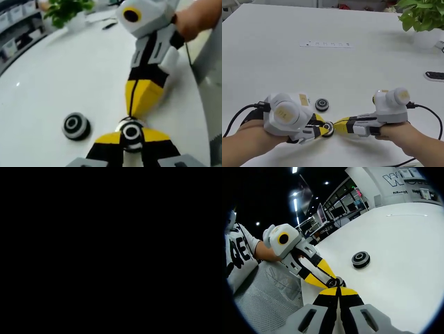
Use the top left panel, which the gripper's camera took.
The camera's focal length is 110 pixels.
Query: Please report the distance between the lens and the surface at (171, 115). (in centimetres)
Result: 14.2cm, roughly.
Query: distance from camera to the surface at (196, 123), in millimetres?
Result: The surface at (196, 123) sits about 118mm away.
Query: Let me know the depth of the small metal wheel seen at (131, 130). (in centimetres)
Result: Depth: 12.8cm.
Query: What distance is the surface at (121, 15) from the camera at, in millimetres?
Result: The surface at (121, 15) sits about 145mm away.
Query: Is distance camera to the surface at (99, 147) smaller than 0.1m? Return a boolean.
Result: true
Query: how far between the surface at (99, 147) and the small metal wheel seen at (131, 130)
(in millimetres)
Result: It comes to 61mm.
